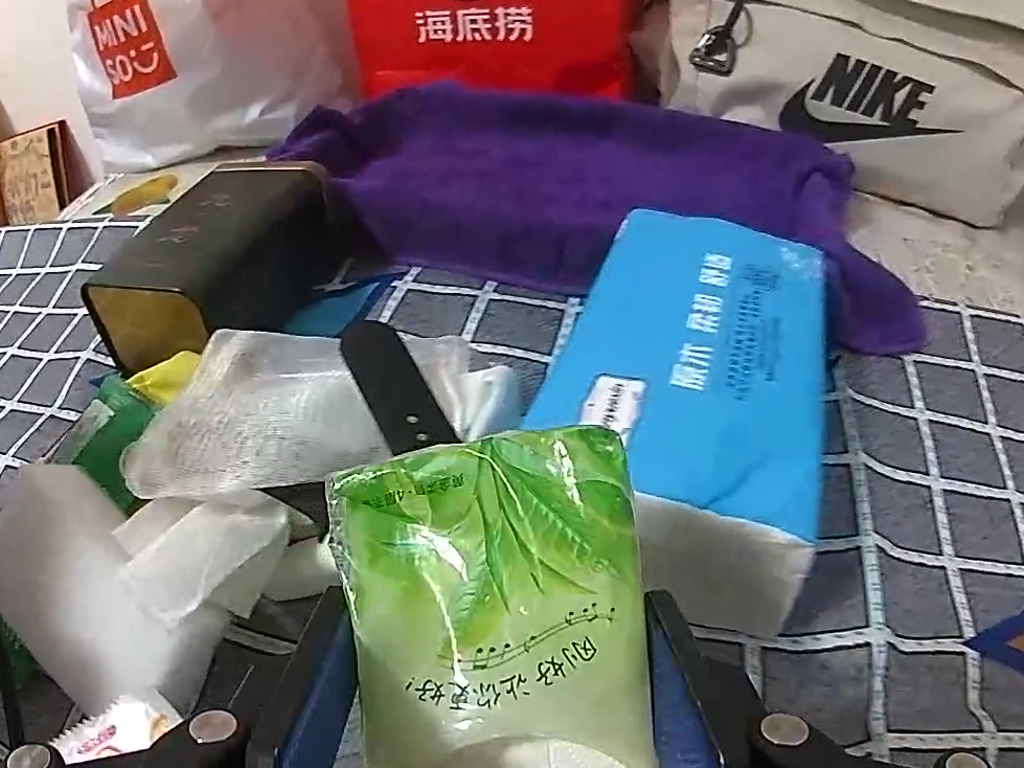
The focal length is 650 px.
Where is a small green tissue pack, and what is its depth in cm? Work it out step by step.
Location: (487, 561)
Edges: (358, 668), (645, 636)
Apparent size = sqrt((645 - 358)^2 + (668 - 636)^2) = 289 px
Physical size: about 4.7 cm
Distance = focal length * physical size / apparent size = 650 * 4.7 / 289 = 10.6 cm
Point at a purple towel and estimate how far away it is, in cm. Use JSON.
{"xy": [512, 221], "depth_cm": 29.9}
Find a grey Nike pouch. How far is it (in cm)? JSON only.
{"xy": [819, 37], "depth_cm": 34.8}
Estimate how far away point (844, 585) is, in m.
0.190
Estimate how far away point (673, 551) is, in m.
0.170
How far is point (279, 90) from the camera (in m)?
0.459
